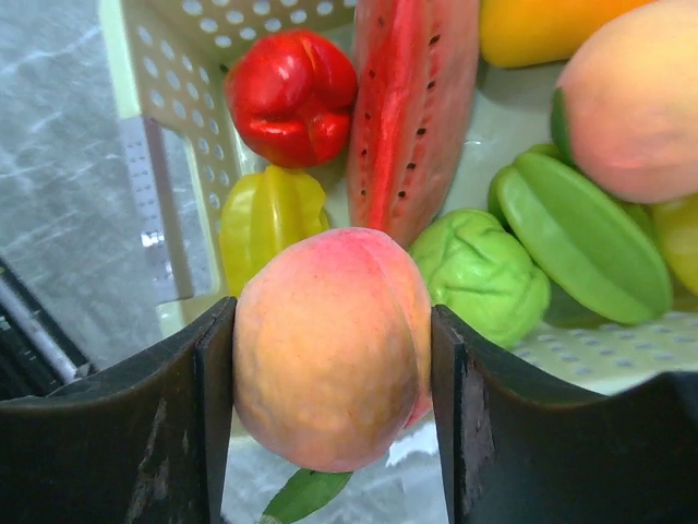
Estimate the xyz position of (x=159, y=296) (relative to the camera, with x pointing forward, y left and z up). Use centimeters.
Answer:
(18.0, 8.3, -1.6)

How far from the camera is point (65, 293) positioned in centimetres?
28.3

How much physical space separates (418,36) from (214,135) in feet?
0.383

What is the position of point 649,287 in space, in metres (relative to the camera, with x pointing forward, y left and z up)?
(0.178, -0.123, -0.012)

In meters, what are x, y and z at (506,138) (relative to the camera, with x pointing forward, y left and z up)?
(0.230, -0.080, 0.065)

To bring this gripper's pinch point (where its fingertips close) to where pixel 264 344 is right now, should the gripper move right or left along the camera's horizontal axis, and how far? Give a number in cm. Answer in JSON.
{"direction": "left", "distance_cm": 2.2}

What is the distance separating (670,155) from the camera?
15.1 cm

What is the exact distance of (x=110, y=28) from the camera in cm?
17.7

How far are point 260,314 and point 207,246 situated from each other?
0.323ft

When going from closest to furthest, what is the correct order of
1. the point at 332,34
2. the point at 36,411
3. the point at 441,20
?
the point at 36,411 → the point at 441,20 → the point at 332,34

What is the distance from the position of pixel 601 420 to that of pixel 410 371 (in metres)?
0.078

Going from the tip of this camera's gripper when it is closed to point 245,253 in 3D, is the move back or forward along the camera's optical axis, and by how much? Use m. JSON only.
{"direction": "forward", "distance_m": 0.054}

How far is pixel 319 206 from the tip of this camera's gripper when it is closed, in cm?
7.8

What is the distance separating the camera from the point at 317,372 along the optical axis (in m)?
0.110

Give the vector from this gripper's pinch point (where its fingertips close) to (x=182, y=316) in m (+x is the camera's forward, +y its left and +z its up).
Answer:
(0.031, 0.071, -0.007)

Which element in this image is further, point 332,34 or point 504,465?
point 332,34

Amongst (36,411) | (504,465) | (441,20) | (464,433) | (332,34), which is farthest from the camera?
(332,34)

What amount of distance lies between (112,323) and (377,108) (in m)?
0.222

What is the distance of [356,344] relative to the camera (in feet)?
0.375

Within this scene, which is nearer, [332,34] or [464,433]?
[464,433]

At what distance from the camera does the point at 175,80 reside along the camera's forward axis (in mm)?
199

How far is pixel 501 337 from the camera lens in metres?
0.178

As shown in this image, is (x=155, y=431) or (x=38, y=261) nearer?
(x=155, y=431)

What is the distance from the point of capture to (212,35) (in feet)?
0.735

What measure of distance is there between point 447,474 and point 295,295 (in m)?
0.067

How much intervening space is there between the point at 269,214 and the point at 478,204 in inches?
4.41

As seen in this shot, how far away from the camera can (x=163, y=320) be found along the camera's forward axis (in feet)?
0.588
